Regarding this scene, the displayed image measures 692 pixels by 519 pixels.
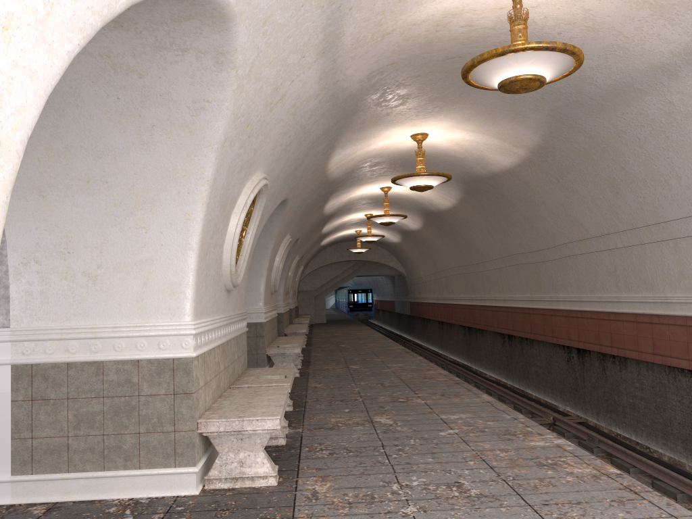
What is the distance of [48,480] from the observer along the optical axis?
4243mm

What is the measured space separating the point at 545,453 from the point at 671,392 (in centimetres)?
418

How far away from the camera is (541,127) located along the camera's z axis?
845 cm

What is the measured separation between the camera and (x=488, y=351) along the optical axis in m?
16.8

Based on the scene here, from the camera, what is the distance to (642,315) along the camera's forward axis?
862 cm

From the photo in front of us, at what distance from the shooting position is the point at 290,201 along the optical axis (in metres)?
9.47

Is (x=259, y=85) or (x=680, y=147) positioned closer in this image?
(x=259, y=85)

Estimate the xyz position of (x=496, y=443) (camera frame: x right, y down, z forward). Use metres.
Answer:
(1.35, 1.66, 5.40)

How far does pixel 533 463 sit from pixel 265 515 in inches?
86.8

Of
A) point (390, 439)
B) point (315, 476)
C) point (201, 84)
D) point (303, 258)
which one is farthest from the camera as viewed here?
point (303, 258)

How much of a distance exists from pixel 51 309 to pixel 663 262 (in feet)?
24.1

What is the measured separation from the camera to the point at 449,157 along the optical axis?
37.1ft

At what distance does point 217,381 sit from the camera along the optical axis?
533 cm

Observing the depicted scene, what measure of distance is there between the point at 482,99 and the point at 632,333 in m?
4.14

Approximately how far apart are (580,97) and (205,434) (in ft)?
18.8

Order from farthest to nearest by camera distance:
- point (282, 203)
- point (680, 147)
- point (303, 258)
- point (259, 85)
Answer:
1. point (303, 258)
2. point (282, 203)
3. point (680, 147)
4. point (259, 85)

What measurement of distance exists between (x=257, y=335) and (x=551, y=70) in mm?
6893

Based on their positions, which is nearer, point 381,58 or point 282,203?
point 381,58

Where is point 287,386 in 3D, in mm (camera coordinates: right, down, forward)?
(-574, 1251, 5884)

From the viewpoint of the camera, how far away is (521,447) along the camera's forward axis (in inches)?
207

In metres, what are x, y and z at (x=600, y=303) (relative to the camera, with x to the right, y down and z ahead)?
(4.19, 0.73, 9.86)

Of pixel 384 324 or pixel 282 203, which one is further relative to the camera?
pixel 384 324

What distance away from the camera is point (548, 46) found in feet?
15.2
